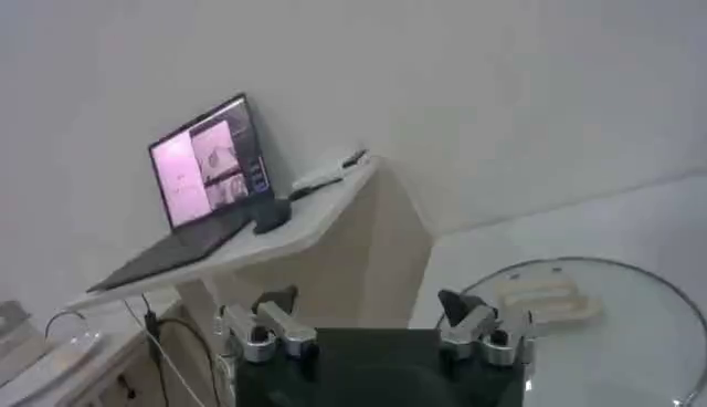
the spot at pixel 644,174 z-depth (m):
0.625
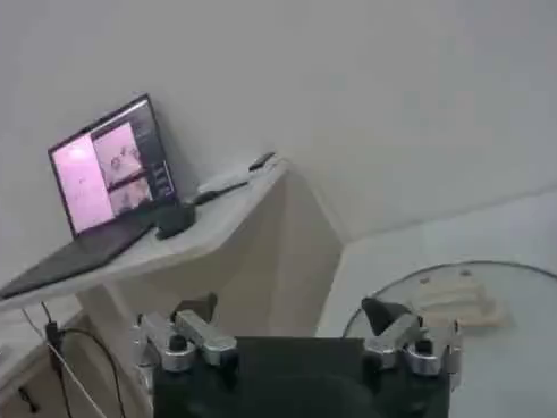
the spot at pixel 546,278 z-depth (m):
0.457
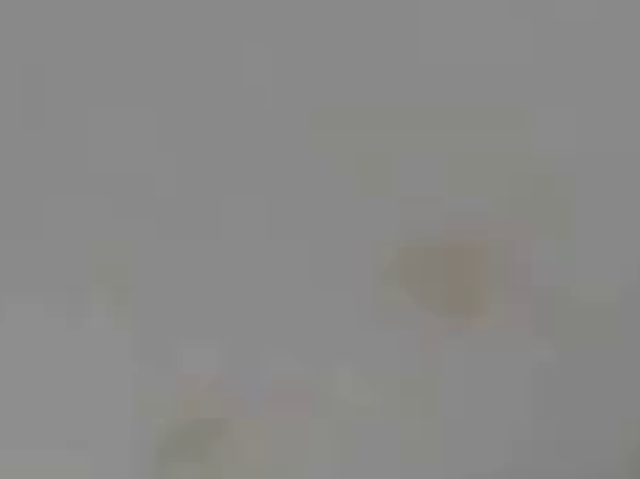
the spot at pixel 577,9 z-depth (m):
0.760
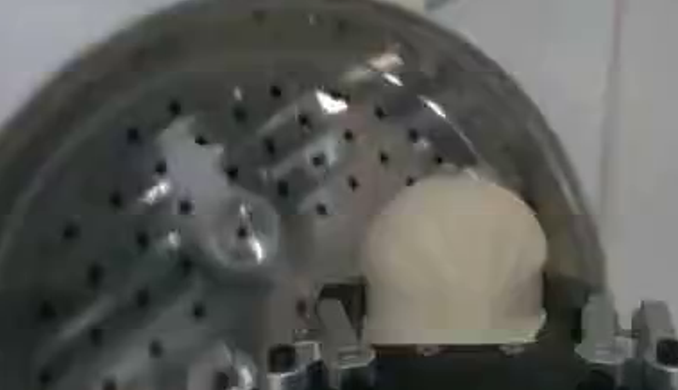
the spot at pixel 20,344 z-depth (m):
0.290
